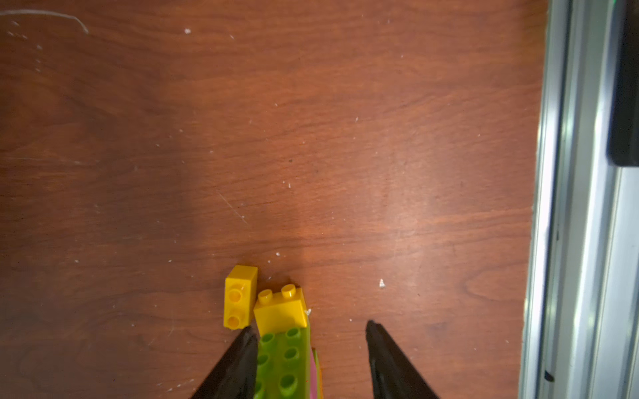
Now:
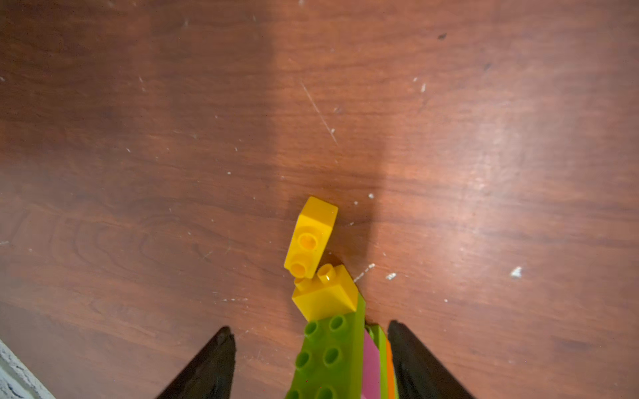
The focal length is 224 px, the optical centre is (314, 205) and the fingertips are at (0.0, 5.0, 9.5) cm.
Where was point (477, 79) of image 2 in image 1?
[314, 178]
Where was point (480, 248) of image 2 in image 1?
[356, 273]
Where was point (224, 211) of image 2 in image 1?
[166, 294]
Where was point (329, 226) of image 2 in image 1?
[249, 280]
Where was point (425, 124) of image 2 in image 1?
[296, 204]
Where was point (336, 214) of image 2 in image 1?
[256, 272]
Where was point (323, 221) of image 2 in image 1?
[245, 277]
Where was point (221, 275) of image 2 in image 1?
[165, 361]
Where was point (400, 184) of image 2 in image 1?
[294, 242]
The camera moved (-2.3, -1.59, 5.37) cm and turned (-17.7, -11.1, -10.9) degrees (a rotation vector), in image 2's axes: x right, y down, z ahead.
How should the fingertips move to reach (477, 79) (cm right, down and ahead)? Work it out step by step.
Same point in image 1: (314, 178)
Lens distortion: small
Corrected for the turn = (314, 178) rotated by (17.7, 11.1, 10.9) degrees = (373, 106)
Disparity in x = 373 - 477 = -104 px
Pixels from centre = 373 - 314 = 59 px
Depth = (focal length * move right - pixels from centre * move ahead) / disparity = (224 * (-2.3) - 59 * 5.37) / (-104) = (-515.2 - 316.83) / (-104) = -832.03 / (-104) = 8.0 cm
Right of the camera: about 5.8 cm
Down from the camera: about -4.2 cm
Offset = (right, down, depth) - fingertips = (5.8, -4.2, 8.0) - (0.0, 5.0, 9.5) = (5.8, -9.2, -1.5) cm
Between the fingers? no
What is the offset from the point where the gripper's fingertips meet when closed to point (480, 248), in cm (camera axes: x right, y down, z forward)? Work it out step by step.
Same point in image 1: (356, 273)
Lens distortion: small
Corrected for the turn = (356, 273) rotated by (17.7, 11.1, 10.9) degrees = (392, 214)
Disparity in x = 392 - 480 = -88 px
Pixels from centre = 392 - 314 = 78 px
Depth = (focal length * move right - pixels from centre * move ahead) / disparity = (224 * (-2.3) - 78 * 5.37) / (-88) = (-515.2 - 418.86) / (-88) = -934.06 / (-88) = 10.6 cm
Right of the camera = (x - centre x) * depth / focal length = (480 - 314) * 10.6 / 224 = 7.9 cm
Down from the camera = (y - centre y) * depth / focal length = (248 - 205) * 10.6 / 224 = 2.0 cm
Offset = (right, down, depth) - fingertips = (7.9, 2.0, 10.6) - (0.0, 5.0, 9.5) = (7.9, -3.0, 1.1) cm
Between the fingers? no
